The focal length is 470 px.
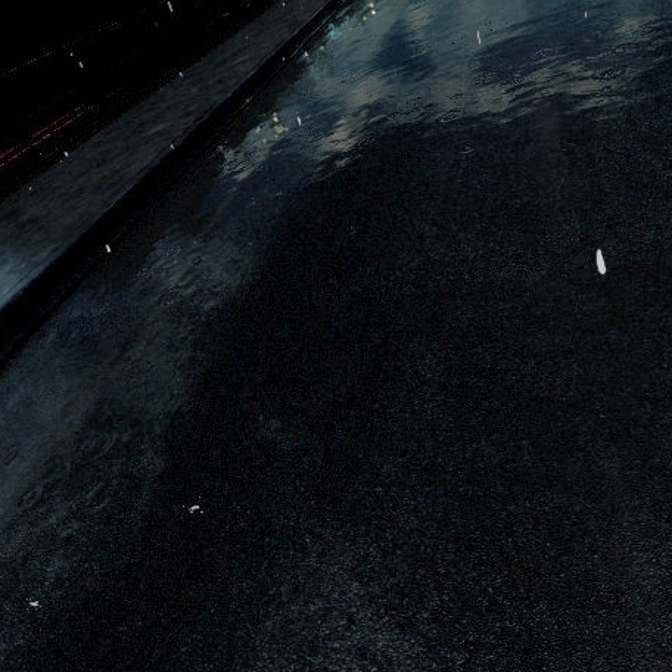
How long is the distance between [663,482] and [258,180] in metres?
5.34

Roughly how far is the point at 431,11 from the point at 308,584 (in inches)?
432

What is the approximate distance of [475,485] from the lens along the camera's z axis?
2.18 metres

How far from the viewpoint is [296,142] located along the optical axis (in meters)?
6.50

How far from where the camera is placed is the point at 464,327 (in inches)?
112

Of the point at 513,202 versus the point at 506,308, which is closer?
the point at 506,308

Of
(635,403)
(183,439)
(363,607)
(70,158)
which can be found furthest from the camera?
(70,158)

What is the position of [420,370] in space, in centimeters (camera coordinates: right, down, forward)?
(49, 19, 275)

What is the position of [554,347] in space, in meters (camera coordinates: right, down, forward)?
(1.15, 0.05, 2.51)

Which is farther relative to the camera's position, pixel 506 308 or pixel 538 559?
pixel 506 308

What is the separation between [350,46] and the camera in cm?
986

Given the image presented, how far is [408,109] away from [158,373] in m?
4.43

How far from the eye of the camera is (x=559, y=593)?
1.80 meters

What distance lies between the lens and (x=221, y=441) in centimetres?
296

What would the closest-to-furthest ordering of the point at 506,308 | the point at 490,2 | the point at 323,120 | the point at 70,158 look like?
the point at 506,308 → the point at 323,120 → the point at 490,2 → the point at 70,158

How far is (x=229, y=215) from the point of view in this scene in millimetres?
5482

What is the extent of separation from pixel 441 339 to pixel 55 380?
3459mm

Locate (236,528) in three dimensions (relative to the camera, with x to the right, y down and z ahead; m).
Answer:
(-0.51, 0.96, 2.49)

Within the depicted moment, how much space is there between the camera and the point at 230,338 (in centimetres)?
369

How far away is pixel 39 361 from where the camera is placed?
4.64 m

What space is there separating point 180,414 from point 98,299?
2.63m

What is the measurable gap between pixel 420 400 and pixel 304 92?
7.70 meters

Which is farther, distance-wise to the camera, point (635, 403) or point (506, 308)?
point (506, 308)
